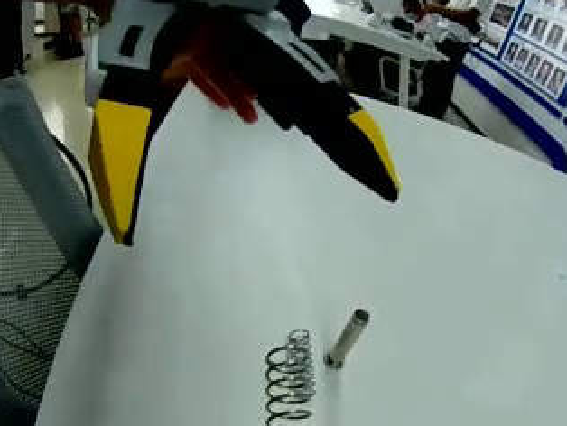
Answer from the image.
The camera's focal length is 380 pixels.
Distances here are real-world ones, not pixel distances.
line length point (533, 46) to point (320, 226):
344.3 cm
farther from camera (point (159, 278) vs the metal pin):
Point (159, 278)
